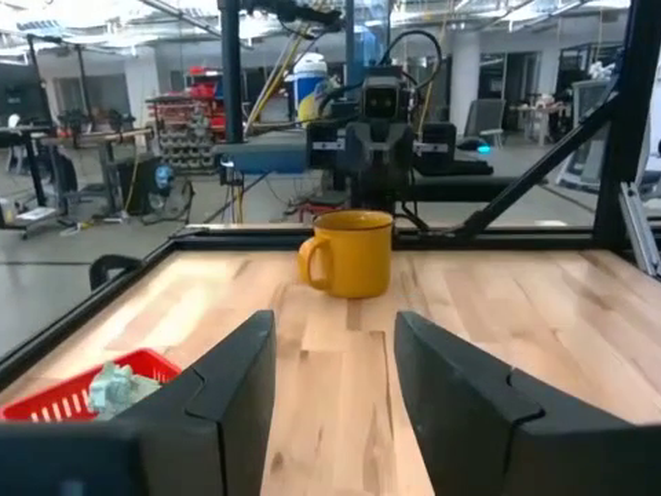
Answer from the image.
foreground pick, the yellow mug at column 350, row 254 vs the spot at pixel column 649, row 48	The yellow mug at column 350, row 254
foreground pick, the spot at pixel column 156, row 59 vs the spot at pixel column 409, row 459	The spot at pixel column 409, row 459
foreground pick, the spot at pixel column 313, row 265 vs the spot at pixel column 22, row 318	The spot at pixel column 313, row 265
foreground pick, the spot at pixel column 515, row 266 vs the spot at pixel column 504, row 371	The spot at pixel column 504, row 371
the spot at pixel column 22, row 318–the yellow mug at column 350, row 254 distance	2.258 metres
